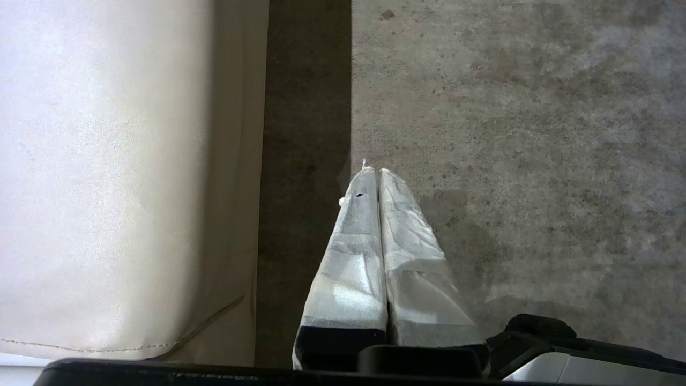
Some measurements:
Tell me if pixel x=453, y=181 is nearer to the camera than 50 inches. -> yes
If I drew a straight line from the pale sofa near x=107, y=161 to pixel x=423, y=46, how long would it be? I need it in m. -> Roughly 0.608 metres.
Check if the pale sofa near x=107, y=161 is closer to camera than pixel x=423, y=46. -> yes
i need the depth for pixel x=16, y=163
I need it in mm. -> The depth is 178 millimetres.
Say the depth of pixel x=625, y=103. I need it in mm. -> The depth is 655 millimetres.
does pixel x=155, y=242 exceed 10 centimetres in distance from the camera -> yes
